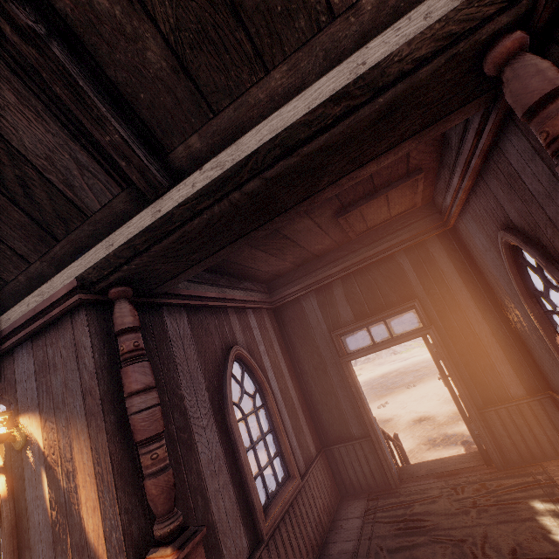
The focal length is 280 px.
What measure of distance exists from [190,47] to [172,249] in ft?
4.71

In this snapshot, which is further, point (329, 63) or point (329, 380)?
point (329, 380)

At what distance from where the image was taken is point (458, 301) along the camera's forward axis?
15.7 feet

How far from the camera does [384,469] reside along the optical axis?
4887 mm

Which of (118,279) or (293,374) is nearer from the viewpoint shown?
(118,279)

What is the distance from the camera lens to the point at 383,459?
491 cm

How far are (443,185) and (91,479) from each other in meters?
5.29

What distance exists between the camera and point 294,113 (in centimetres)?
179

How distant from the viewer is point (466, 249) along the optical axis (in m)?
4.77

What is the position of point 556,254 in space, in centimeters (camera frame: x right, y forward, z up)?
(240, 242, 22)

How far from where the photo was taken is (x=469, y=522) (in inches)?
137

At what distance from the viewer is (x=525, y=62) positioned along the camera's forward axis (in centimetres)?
144

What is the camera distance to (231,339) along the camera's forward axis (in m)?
4.41

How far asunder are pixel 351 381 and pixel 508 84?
4.80 meters

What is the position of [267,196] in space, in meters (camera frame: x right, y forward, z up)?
(-0.09, 2.16, 0.64)

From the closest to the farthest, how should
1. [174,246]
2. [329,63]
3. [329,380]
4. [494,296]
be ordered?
[329,63], [174,246], [494,296], [329,380]

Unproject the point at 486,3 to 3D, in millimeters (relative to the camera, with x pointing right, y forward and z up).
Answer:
(1059, 1433, 1412)

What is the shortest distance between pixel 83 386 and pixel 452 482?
5312 mm

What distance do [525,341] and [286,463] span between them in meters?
4.03

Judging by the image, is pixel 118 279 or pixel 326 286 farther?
pixel 326 286

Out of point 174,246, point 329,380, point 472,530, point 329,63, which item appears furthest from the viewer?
point 329,380

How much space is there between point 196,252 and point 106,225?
91 cm

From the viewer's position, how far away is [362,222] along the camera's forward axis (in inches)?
184
